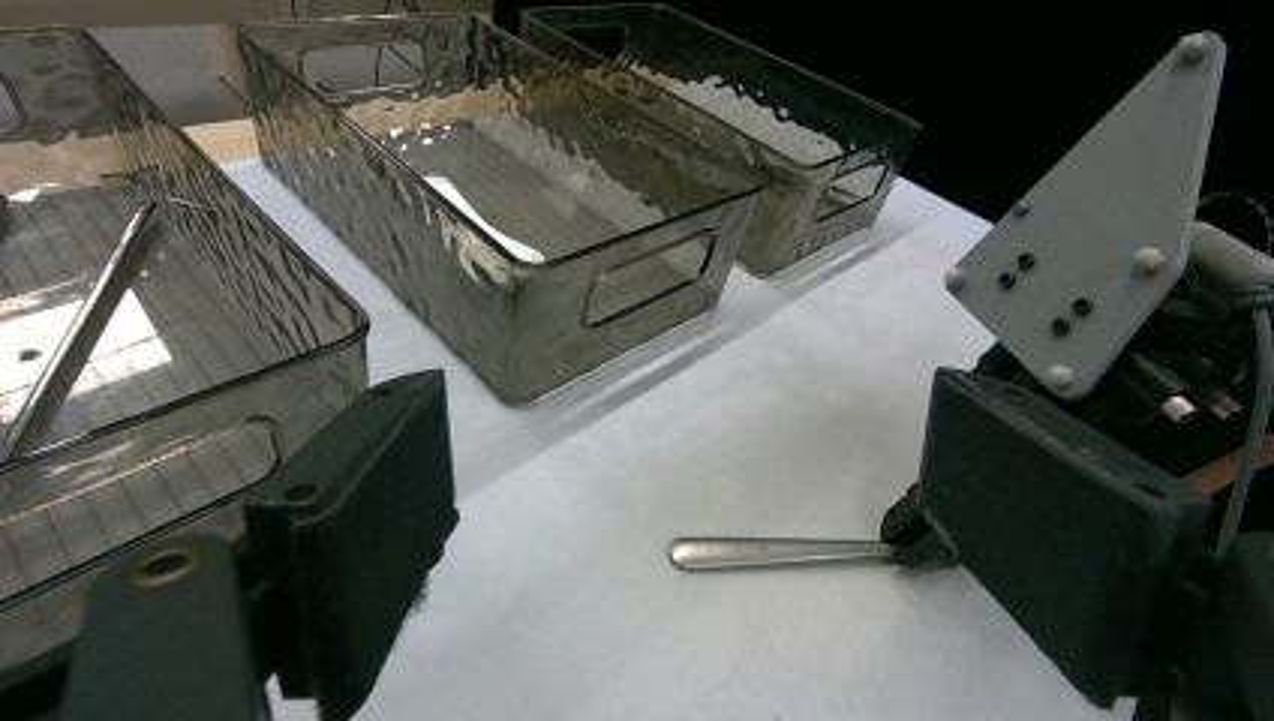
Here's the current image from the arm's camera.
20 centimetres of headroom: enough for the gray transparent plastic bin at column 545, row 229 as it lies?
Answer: Yes.
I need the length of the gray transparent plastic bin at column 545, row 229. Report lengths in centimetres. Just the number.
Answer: 27.1
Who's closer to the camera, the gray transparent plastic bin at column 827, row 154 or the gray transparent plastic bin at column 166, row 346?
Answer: gray transparent plastic bin at column 166, row 346
